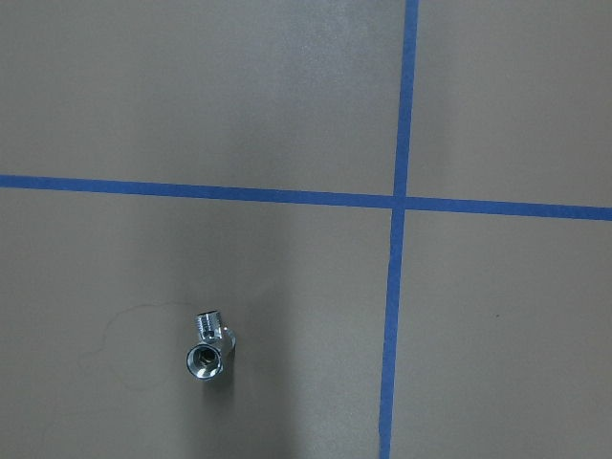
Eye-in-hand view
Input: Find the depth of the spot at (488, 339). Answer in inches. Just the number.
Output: 13.6
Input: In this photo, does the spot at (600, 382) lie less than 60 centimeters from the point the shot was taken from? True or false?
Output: true
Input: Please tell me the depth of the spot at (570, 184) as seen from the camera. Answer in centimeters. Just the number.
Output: 34.2
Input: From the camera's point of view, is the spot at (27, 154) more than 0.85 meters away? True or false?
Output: false
